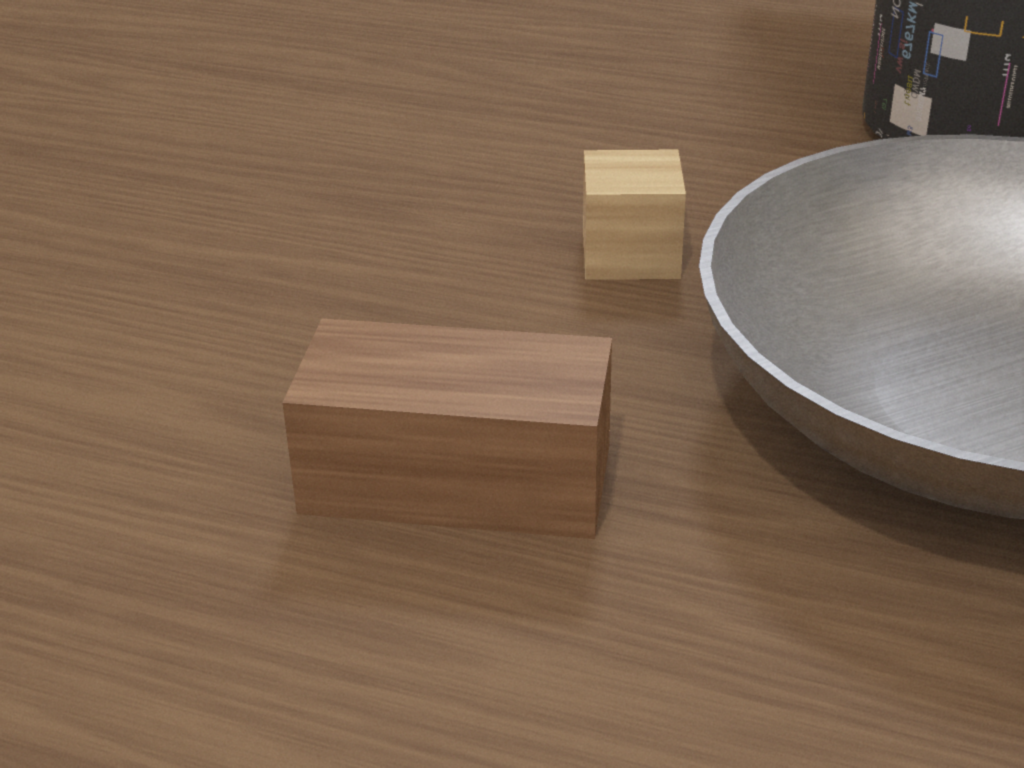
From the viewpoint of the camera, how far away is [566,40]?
25.28 inches

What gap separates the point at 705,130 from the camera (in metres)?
0.568

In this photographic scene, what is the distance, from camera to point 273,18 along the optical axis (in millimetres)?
668

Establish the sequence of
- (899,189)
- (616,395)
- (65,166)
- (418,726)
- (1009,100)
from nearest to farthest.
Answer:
(418,726) < (616,395) < (899,189) < (1009,100) < (65,166)

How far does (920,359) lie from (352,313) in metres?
0.171

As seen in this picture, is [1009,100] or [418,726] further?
[1009,100]

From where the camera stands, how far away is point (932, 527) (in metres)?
0.378

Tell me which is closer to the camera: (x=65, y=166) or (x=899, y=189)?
(x=899, y=189)

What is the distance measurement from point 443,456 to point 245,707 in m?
0.077

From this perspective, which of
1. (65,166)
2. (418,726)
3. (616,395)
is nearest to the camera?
(418,726)

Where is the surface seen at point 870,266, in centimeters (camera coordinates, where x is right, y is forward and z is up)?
(10.9, 45.8, 3.6)

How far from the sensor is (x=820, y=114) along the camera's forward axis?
57.8 centimetres

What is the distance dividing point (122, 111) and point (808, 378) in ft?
1.016

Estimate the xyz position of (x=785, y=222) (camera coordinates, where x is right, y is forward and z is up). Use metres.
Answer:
(0.082, 0.449, 0.048)

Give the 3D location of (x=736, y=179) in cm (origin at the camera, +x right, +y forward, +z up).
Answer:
(8.0, 53.5, 7.3)

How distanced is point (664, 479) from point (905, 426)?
6.8 centimetres

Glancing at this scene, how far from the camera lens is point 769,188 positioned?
0.443 m

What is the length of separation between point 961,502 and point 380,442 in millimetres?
139

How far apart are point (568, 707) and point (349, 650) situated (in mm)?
53

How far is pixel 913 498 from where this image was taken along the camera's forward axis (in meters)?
0.388

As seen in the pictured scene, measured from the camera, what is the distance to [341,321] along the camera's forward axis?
39.6 centimetres

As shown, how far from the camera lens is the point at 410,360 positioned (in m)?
0.381

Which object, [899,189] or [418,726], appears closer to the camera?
[418,726]
